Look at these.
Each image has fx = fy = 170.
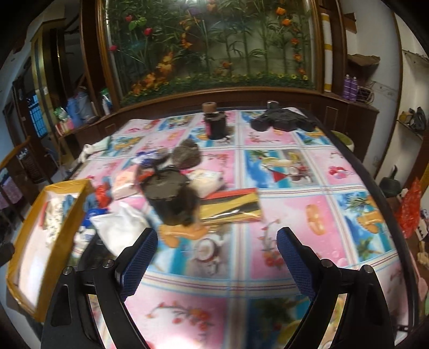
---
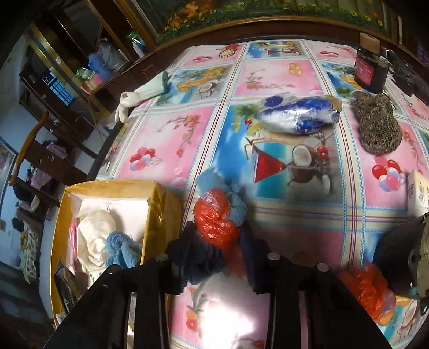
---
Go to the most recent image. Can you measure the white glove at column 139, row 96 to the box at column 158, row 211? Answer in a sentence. The white glove at column 139, row 96 and the box at column 158, row 211 sit about 27 centimetres from each other.
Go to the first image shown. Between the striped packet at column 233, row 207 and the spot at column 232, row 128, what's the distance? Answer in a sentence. The 3D distance between the striped packet at column 233, row 207 and the spot at column 232, row 128 comes to 31 centimetres.
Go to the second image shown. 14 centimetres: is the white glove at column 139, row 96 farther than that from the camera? Yes
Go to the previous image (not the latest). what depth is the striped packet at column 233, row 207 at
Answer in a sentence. The striped packet at column 233, row 207 has a depth from the camera of 21 centimetres.
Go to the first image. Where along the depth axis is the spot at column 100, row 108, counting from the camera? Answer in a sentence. The camera depth at the spot at column 100, row 108 is 121 centimetres.
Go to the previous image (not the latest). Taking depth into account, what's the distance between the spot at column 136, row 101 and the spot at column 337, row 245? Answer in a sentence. Measured point to point, the spot at column 136, row 101 and the spot at column 337, row 245 are 159 centimetres apart.
